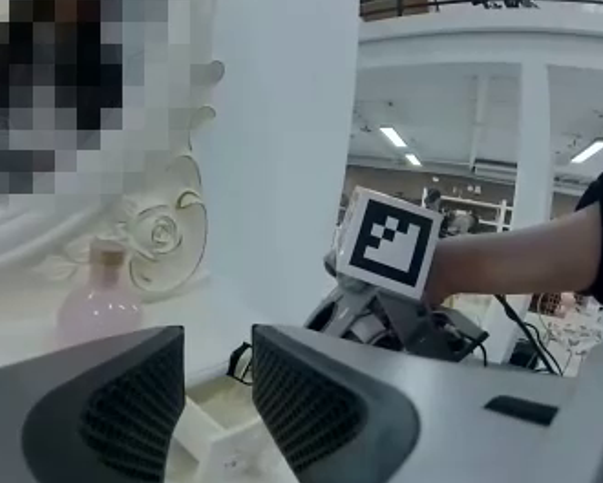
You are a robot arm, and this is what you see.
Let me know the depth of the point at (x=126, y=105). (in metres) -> That's 0.215 metres.
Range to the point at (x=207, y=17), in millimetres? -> It's 253 millimetres away.
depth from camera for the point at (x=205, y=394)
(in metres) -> Close to 0.242 metres.
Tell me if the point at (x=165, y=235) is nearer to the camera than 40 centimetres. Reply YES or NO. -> YES.
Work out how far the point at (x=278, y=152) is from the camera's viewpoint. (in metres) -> That's 0.528 metres.
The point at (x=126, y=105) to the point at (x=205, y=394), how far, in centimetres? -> Roughly 29.8 centimetres.
